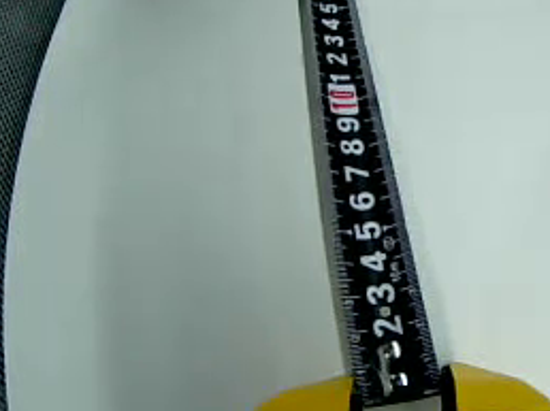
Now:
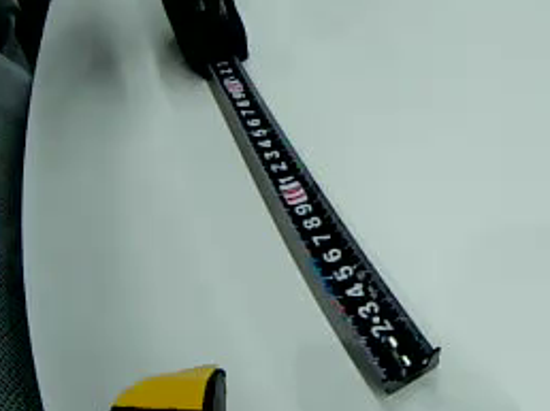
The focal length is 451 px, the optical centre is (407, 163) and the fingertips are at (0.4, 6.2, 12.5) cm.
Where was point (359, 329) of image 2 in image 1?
[359, 317]
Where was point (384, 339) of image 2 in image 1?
[386, 342]
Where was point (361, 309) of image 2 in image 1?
[371, 290]
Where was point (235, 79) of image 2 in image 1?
out of view
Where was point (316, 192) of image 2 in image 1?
[372, 107]
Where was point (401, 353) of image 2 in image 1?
[400, 369]
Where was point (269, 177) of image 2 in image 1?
[320, 69]
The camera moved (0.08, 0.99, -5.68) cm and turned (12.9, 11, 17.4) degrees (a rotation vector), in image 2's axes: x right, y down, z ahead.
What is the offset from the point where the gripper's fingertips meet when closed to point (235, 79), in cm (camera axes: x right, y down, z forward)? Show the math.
Same point in image 1: out of view, so can't triangulate
Estimated depth ≈ 27.0 cm
Right of the camera ≈ -11.0 cm
Down from the camera ≈ -5.3 cm
From the fingertips = (right, down, depth) - fingertips = (-11.0, -5.3, 27.0) - (0.4, 6.2, 12.5) = (-11.4, -11.5, 14.5) cm
Between the fingers? no
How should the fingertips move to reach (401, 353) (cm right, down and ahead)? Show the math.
Same point in image 1: (400, 369)
Lens distortion: large, but it has little effect on this depth
Without the rotation = (400, 369) rotated by (-12.9, -11, -17.4) degrees = (395, 515)
Shift in y = 515 - 353 = 162 px
Pixels from centre = 515 - 163 = 352 px
Depth = (focal length · move down - pixels from centre · move ahead) / shift = (451 · 0.99 - 352 · (-5.68)) / 162 = (446.49 - (-1999.36)) / 162 = 2445.85 / 162 = 15.1 cm
Right of the camera ≈ -0.2 cm
Down from the camera ≈ 6.8 cm
From the fingertips = (right, down, depth) - fingertips = (-0.2, 6.8, 15.1) - (0.4, 6.2, 12.5) = (-0.6, 0.6, 2.6) cm
Between the fingers? no
